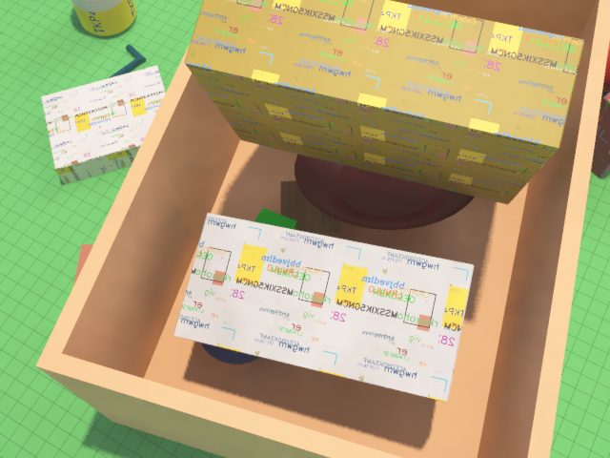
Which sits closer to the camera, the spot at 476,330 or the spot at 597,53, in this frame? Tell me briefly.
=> The spot at 597,53 sits closer.
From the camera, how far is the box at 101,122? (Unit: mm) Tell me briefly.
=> Looks like 668 millimetres.
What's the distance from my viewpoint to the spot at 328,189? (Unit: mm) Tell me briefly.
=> Around 584 millimetres.
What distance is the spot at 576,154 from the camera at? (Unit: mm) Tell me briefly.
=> I'd estimate 475 millimetres.
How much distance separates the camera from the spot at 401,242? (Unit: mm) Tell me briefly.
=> The camera is 632 millimetres from the spot at 401,242.
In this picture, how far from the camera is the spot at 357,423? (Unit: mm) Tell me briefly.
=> Close to 563 millimetres.
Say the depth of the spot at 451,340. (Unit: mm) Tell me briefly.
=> The depth is 464 millimetres.
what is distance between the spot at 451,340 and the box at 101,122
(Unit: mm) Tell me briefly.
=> roughly 397 millimetres
